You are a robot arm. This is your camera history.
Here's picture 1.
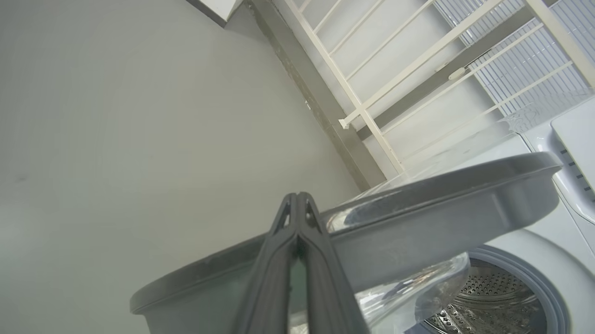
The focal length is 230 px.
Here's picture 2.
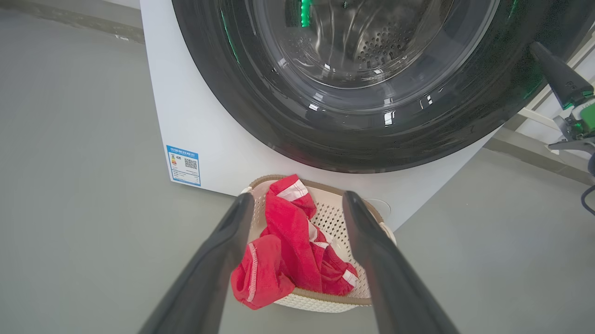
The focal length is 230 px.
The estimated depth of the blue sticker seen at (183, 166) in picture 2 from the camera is 20.7 inches.
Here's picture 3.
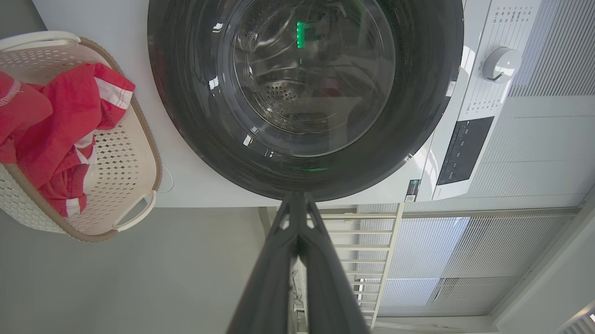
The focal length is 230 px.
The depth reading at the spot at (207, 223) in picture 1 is 27.9 inches.
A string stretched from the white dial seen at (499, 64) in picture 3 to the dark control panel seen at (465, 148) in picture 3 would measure 6.8 inches.
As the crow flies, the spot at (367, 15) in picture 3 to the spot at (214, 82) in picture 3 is 10.7 inches.
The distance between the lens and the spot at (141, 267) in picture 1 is 20.6 inches.
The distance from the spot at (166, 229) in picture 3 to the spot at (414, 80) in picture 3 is 30.9 inches.
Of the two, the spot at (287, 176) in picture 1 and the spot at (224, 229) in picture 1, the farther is the spot at (287, 176) in picture 1.
